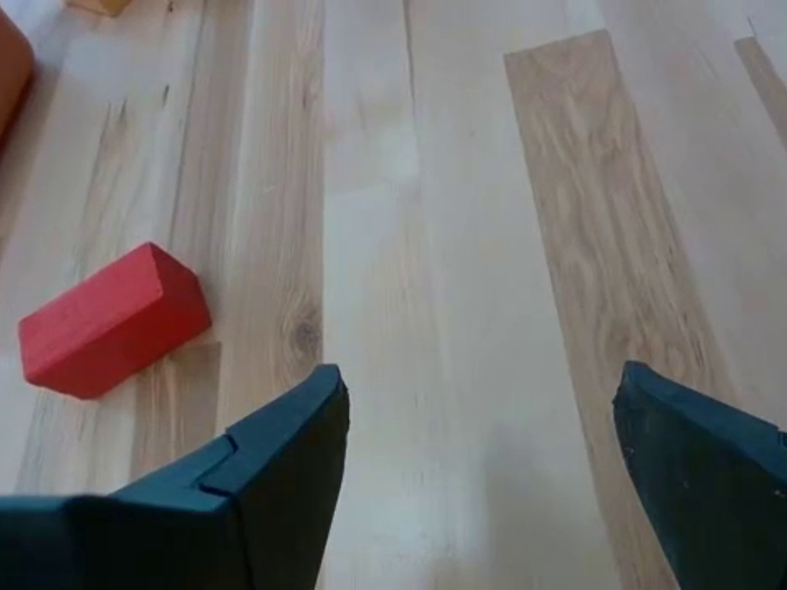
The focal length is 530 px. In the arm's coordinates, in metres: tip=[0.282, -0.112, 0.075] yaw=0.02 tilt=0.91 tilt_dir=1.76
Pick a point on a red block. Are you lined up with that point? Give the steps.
Red block: at (128, 313)
Spot straight below the gripper: (511, 470)
Error right in the picture ~ -0.134 m
Error up in the picture ~ 0.057 m
Picture right, in the arm's axes = (cos(yaw), sin(yaw)) = (cos(0.02), sin(0.02)) = (1.000, 0.020)
Picture up, in the arm's axes = (-sin(yaw), cos(yaw)) = (-0.020, 1.000)
Move = error right * picture right + error up * picture up = -0.134 * (1.000, 0.020) + 0.057 * (-0.020, 1.000) = (-0.135, 0.054) m
New position = tip + move = (0.282, -0.112) + (-0.135, 0.054) = (0.147, -0.058) m
Length of the move = sqrt((-0.135)**2 + 0.054**2) = 0.145 m
Lined up (within 0.02 m)? 0.145 >= 0.02, so no
